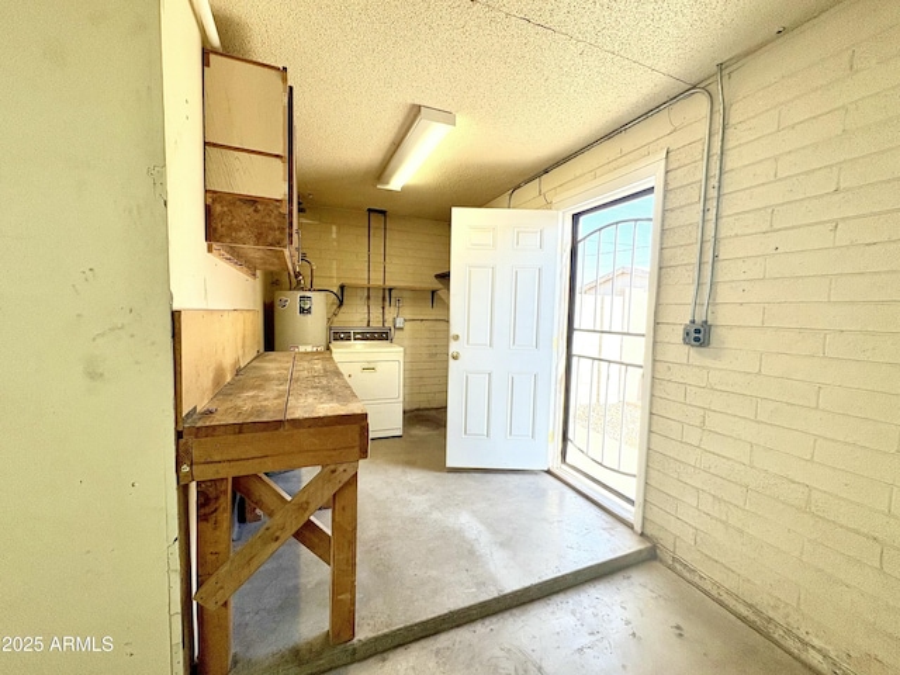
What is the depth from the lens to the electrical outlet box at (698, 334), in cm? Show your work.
Edges: (682, 334), (710, 334)
Real size across the line of sight ≈ 12.7 cm
Size in pixels = 710 - 682 = 28 px
Focal length ≈ 360 px
Depth = focal length * real size / size in pixels = 360 * 12.7 / 28 = 163.3 cm
